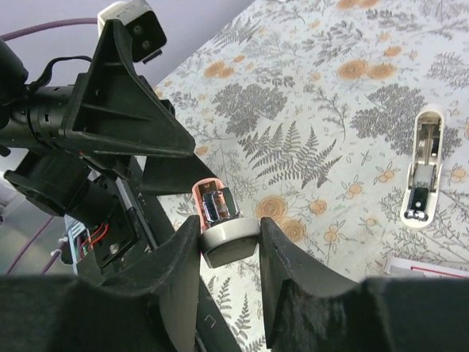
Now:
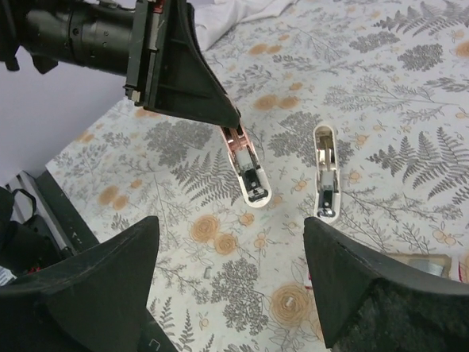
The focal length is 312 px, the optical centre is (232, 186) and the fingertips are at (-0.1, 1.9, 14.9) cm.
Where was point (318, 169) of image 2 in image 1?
[413, 161]
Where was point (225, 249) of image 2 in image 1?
[291, 236]
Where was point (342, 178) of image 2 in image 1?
[442, 174]
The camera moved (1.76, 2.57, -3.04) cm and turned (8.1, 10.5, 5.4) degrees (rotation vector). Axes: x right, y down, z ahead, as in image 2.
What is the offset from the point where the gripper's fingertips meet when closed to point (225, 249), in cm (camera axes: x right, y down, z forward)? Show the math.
Match in image 1: (291, 236)
Lens distortion: small
Corrected for the turn = (291, 236) rotated by (-8.1, -10.5, -5.4) degrees = (241, 278)
Shift in y = 278 − 249 = 29 px
Pixels from centre = 278 − 186 = 92 px
Depth = (focal length × move down − pixels from centre × move ahead) ÷ shift = (312 × 2.57 − 92 × (-3.04)) ÷ 29 = (801.84 − (-279.68)) ÷ 29 = 1081.52 ÷ 29 = 37.3 cm
Right of the camera = (x − centre x) × depth ÷ focal length = (225 − 232) × 37.3 ÷ 312 = -0.8 cm
Down from the camera = (y − centre y) × depth ÷ focal length = (249 − 186) × 37.3 ÷ 312 = 7.5 cm
Offset = (right, down, depth) − fingertips = (-0.8, 7.5, 37.3) − (-0.1, 1.9, 14.9) = (-0.7, 5.6, 22.4) cm
Between the fingers? no
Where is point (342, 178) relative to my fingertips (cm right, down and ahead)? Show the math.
Match in image 1: (442, 174)
Lens distortion: small
Corrected for the turn = (442, 174) rotated by (-8.1, -10.5, -5.4) degrees = (368, 202)
Shift in x = 368 − 342 = 26 px
Pixels from centre = 368 − 232 = 136 px
Depth = (focal length × move right − pixels from centre × move ahead) ÷ shift = (312 × 1.76 − 136 × (-3.04)) ÷ 26 = (549.12 − (-413.44)) ÷ 26 = 962.56 ÷ 26 = 37.0 cm
Right of the camera = (x − centre x) × depth ÷ focal length = (342 − 232) × 37.0 ÷ 312 = 13.0 cm
Down from the camera = (y − centre y) × depth ÷ focal length = (178 − 186) × 37.0 ÷ 312 = -0.9 cm
Offset = (right, down, depth) − fingertips = (13.0, -0.9, 37.0) − (-0.1, 1.9, 14.9) = (13.1, -2.8, 22.1) cm
Between the fingers? no
